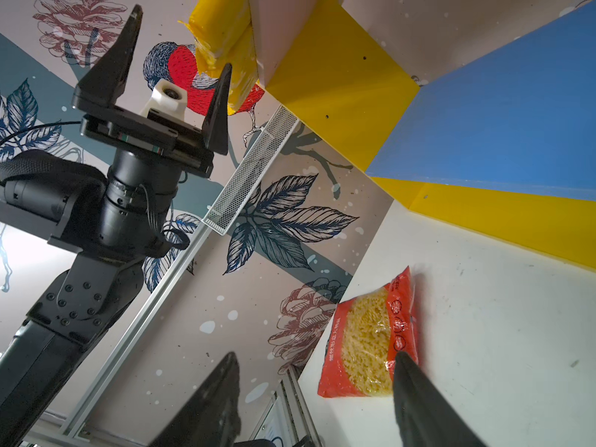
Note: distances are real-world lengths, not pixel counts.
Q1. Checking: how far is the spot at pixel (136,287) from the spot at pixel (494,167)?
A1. About 15.4in.

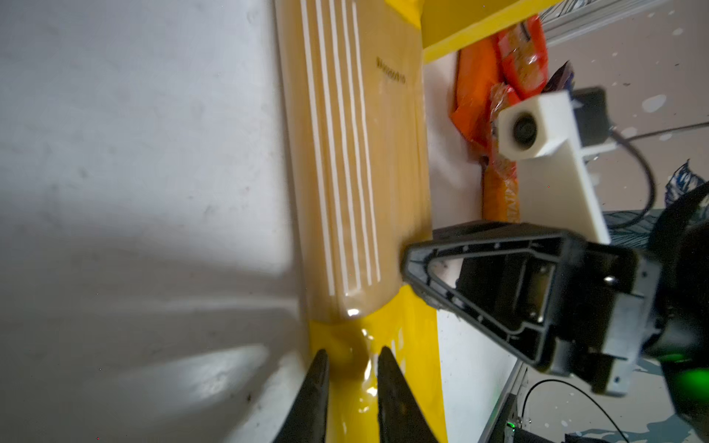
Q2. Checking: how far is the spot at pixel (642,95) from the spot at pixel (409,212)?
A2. About 28.4in.

